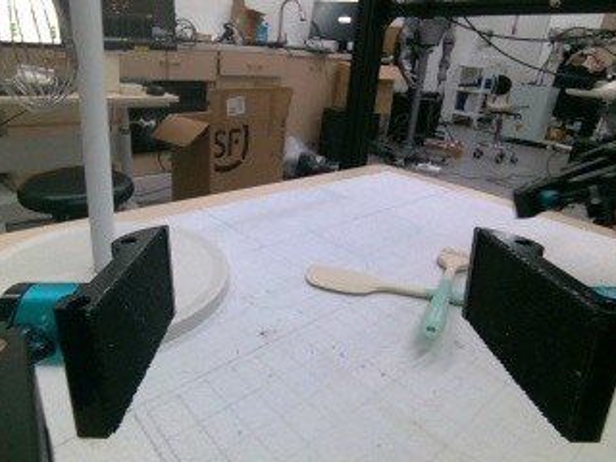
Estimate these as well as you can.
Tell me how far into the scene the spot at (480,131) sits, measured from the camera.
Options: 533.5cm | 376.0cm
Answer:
533.5cm
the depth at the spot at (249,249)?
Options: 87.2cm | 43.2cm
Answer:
43.2cm
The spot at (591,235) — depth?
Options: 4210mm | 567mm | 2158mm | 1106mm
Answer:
567mm
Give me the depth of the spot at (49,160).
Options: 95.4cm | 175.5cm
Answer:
175.5cm
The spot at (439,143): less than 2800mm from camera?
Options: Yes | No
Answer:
No
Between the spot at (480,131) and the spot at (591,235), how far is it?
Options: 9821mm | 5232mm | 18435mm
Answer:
5232mm
